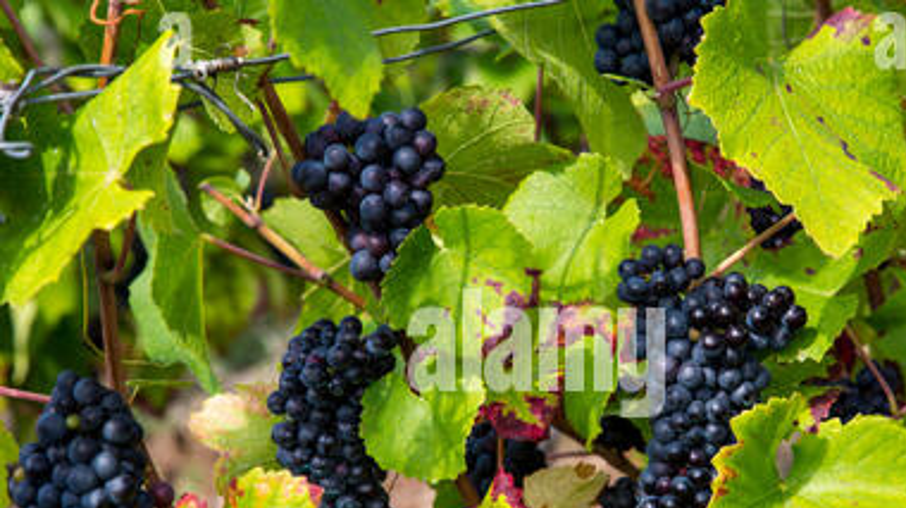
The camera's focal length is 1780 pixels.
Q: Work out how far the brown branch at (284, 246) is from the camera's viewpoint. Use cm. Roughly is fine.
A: 87
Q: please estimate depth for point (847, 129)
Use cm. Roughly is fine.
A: 83
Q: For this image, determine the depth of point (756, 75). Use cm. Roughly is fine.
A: 83
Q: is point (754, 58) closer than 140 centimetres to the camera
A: Yes.
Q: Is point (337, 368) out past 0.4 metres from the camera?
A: Yes.
